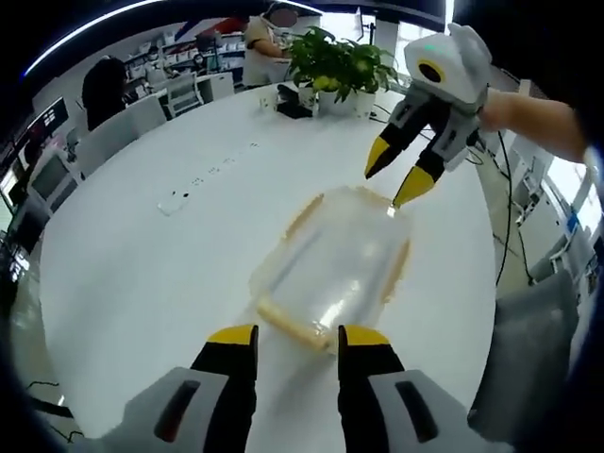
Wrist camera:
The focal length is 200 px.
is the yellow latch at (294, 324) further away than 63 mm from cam yes
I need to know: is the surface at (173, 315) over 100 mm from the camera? yes
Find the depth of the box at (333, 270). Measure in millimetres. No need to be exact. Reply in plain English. The box at (333, 270) sits about 245 mm away.
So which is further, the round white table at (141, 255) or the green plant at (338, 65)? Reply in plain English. The green plant is further away.
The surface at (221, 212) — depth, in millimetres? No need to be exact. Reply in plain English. Its depth is about 298 mm.
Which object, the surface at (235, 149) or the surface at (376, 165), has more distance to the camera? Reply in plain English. The farther one is the surface at (235, 149).
